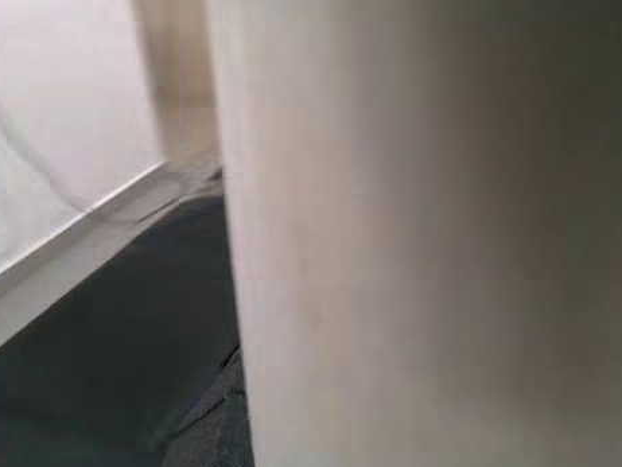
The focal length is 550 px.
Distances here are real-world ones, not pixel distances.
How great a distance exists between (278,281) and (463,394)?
0.020 m

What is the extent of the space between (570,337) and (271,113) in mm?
32

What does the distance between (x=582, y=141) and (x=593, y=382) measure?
22mm

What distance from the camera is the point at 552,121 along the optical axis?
0.130ft

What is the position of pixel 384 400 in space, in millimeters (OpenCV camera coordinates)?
(7, 16, 51)

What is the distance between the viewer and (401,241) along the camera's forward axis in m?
0.045

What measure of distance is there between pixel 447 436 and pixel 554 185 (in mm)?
26

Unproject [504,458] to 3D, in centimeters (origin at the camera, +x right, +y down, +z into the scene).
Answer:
(1.9, 2.2, 5.1)

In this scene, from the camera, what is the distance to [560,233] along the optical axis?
0.042 meters

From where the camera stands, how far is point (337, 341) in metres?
0.051

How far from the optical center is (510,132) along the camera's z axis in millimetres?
40

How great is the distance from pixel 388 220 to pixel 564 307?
0.055 feet

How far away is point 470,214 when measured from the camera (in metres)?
0.043

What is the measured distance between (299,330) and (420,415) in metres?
0.014

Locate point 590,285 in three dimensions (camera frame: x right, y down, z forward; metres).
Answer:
(0.023, 0.004, 0.043)

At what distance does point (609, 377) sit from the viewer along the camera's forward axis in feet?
0.153

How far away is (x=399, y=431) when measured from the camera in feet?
0.171

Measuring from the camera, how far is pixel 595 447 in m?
0.050
